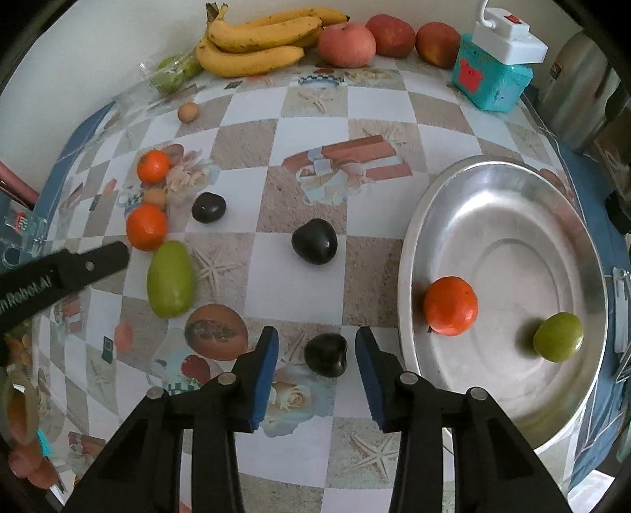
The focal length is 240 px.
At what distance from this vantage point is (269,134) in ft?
0.651

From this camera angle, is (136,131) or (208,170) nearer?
(208,170)

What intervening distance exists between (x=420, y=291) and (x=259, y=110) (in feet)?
0.757

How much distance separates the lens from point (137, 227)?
0.154 m

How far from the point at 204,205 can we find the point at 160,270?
5.9cm

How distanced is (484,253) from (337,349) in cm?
13.3

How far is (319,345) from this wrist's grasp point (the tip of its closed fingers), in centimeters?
0.7

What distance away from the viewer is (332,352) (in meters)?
0.130

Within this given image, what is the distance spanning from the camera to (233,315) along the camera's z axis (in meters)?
0.161

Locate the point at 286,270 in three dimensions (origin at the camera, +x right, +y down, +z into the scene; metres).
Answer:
(-0.019, -0.001, 0.165)

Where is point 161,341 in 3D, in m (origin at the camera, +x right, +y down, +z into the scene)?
(-0.124, 0.056, 0.161)

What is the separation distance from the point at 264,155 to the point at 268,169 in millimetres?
17

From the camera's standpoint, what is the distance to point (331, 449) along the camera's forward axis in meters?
0.131

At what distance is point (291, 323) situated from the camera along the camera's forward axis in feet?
0.512

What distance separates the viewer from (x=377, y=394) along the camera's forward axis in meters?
0.073

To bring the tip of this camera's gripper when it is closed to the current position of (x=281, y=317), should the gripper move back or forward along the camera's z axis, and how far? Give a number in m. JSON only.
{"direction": "forward", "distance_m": 0.029}

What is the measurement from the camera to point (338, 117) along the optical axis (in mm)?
196

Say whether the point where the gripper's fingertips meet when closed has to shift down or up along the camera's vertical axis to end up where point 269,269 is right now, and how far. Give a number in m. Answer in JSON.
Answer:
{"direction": "up", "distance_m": 0.038}

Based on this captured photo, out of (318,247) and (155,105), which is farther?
(155,105)

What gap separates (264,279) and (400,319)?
0.308 ft

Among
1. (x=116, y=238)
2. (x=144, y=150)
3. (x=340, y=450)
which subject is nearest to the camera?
(x=340, y=450)

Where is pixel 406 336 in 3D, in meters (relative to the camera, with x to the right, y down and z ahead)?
(0.047, 0.034, 0.115)

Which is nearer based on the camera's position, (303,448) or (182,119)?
(303,448)

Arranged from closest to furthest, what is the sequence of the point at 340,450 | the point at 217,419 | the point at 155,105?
the point at 217,419 < the point at 340,450 < the point at 155,105

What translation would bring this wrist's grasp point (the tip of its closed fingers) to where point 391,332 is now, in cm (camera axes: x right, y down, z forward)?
(4.8, 0.3, 1.9)

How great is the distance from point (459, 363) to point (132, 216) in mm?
273

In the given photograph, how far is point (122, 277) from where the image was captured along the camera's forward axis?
0.592 feet
